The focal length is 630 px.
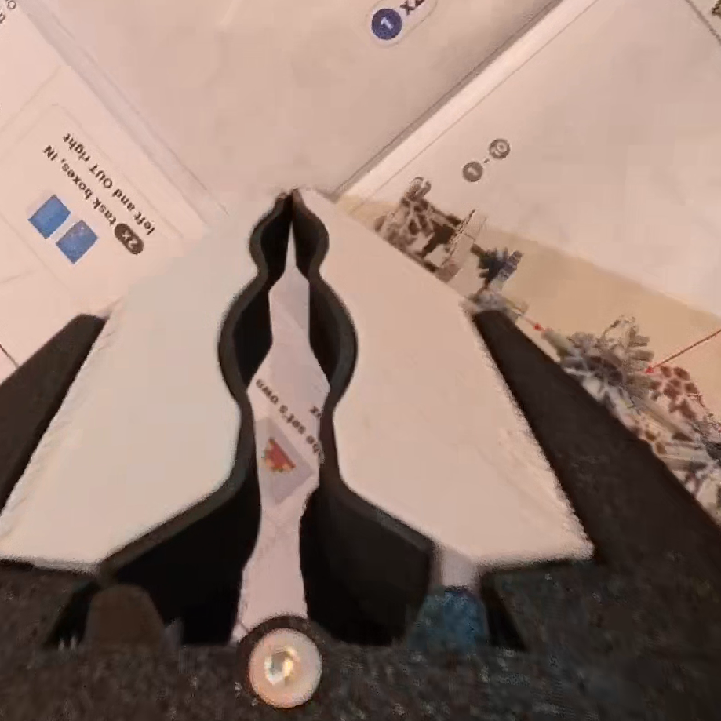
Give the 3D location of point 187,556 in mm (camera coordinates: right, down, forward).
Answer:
(-19, 20, 70)

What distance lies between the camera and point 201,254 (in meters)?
0.11

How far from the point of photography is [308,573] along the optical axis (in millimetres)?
169

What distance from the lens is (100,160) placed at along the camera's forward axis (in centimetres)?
15.0

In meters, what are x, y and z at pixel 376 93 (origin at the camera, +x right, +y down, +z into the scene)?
(0.003, -0.064, 0.144)

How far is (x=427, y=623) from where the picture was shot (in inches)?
2.47

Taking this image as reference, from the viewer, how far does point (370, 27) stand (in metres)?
0.14

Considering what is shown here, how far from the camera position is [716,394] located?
0.479ft

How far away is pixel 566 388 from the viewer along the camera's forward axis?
87 mm

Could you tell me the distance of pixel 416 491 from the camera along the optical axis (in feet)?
0.24

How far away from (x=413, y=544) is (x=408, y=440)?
0.01m

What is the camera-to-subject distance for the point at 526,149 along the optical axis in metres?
0.15

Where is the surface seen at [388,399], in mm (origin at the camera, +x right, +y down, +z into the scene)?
(3, 4, 84)
